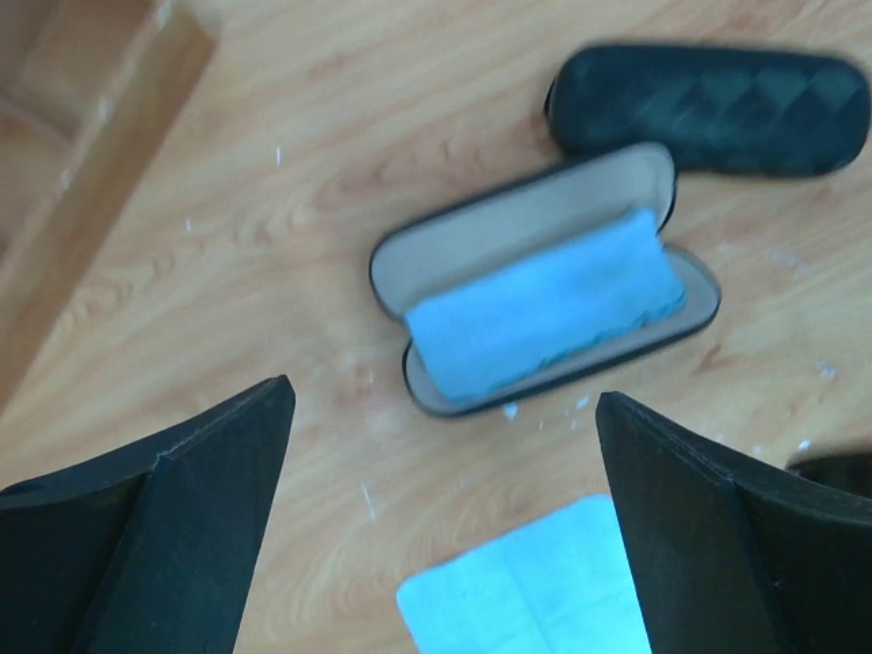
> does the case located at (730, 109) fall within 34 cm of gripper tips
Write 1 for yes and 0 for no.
1
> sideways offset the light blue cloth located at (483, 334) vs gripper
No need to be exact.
Right: 2 cm
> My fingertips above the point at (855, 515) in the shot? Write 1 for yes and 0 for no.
1
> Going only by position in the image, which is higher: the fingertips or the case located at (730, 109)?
The case located at (730, 109)
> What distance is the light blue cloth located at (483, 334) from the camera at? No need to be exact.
28 cm
